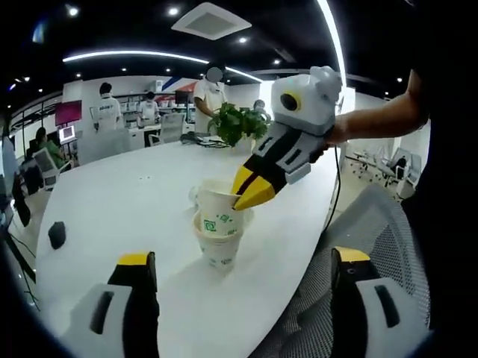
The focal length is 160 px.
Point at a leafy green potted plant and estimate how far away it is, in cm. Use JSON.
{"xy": [238, 123], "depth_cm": 80.6}
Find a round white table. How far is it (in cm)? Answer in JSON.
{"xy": [134, 201], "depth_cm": 39.3}
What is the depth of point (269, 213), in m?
0.402
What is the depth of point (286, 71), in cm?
450.8
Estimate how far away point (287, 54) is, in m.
3.356
